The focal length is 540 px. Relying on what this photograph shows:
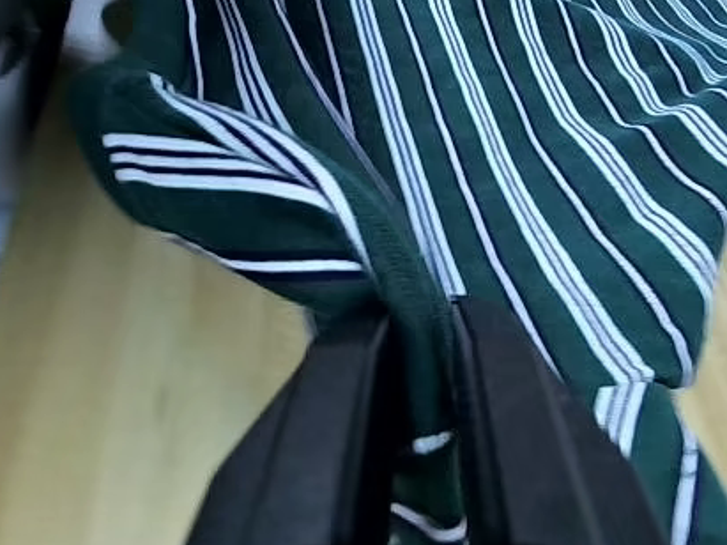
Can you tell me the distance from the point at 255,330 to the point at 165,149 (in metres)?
0.054

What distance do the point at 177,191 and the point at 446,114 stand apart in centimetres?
8.6

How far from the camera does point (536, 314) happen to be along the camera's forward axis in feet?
0.420

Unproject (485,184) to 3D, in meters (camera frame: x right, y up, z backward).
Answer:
(0.034, 0.025, -0.147)

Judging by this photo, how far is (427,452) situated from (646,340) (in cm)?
7.3

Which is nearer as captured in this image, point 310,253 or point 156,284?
point 310,253

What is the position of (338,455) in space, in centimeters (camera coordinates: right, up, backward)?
(-0.3, -2.1, -6.4)

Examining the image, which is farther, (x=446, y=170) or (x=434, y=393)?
(x=446, y=170)

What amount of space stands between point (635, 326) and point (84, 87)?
146 mm

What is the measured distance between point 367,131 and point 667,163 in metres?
0.093

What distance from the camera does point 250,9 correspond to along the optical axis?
170 mm

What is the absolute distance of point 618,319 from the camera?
127 millimetres

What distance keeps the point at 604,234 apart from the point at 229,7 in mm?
130

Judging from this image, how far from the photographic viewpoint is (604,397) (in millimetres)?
121

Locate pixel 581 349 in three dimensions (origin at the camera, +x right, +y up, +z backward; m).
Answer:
(0.053, -0.019, -0.126)

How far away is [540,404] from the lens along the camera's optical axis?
66 mm

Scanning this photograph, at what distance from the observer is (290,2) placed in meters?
0.181

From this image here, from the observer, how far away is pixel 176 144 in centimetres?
11.3

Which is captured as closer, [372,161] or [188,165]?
[188,165]

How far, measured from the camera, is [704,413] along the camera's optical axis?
148mm

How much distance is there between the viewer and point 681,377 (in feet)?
0.437
